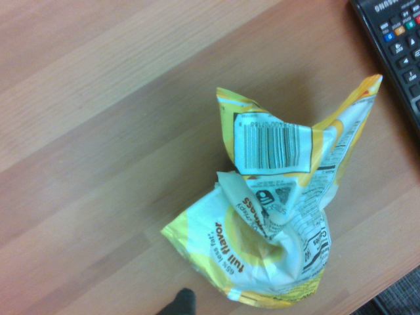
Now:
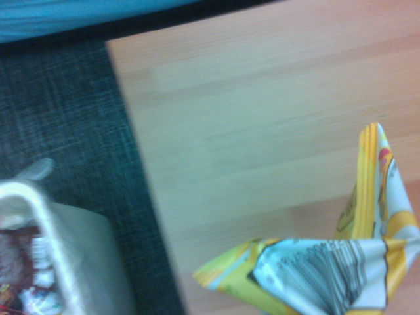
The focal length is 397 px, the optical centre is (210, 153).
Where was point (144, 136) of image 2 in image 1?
out of view
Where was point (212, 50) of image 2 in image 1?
out of view
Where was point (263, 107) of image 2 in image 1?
out of view
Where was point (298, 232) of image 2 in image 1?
out of view
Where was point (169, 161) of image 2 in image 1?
out of view
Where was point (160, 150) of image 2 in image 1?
out of view
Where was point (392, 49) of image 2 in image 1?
out of view
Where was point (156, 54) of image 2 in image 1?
out of view
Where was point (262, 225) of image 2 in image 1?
out of view
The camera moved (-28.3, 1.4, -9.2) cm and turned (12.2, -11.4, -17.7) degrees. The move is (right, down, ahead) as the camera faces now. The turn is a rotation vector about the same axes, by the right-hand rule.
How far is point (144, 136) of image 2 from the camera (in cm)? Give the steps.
Same point in image 1: out of view, so can't triangulate
Estimated depth ~ 37.2 cm
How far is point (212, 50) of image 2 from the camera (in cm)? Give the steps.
Same point in image 1: out of view, so can't triangulate
Estimated depth ~ 38.3 cm
